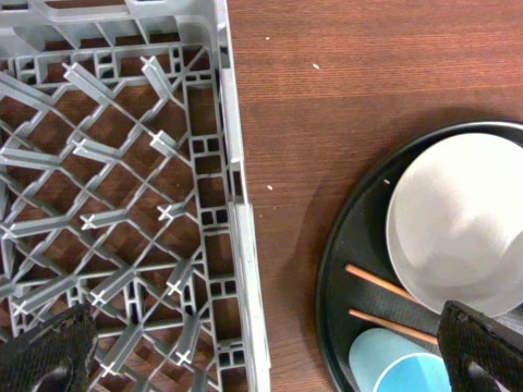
> If the robot grabbed at the view's centre and missed the bowl near (473, 217), on which side of the bowl near (473, 217) did that attempt land, right or left?
left
> To tow the bowl near (473, 217) toward the nearer side edge of the picture, do you pull it left?
no
